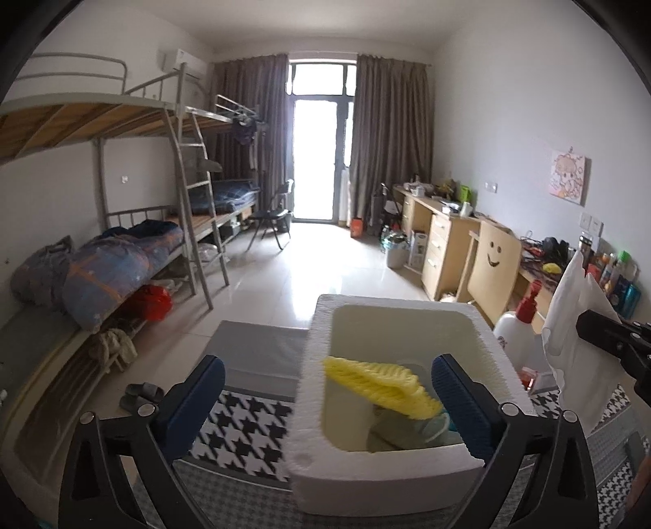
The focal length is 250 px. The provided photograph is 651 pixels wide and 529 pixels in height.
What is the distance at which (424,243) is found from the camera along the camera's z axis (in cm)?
228.2

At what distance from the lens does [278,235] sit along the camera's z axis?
3101 mm

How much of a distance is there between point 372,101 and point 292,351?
3.536 meters

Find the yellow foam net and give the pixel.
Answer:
[382,385]

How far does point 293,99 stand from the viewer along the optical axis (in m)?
2.842

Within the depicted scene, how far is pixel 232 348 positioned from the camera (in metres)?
0.380

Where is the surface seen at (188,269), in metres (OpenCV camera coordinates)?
(-1.058, -0.105, 1.715)

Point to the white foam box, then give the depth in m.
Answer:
(309, 407), 0.132 m

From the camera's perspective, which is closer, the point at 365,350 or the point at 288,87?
the point at 365,350

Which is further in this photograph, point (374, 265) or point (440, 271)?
point (374, 265)

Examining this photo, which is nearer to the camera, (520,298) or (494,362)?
(494,362)

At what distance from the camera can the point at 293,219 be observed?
367.1 centimetres

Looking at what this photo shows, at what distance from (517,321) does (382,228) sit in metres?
2.933

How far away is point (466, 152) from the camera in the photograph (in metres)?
2.066

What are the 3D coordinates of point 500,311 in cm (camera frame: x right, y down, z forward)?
(78.4, 12.4, 93.1)

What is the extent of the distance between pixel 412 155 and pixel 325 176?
1297mm

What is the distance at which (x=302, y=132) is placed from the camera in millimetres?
3102

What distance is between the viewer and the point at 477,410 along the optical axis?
6.6 centimetres

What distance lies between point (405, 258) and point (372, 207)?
35.77 inches
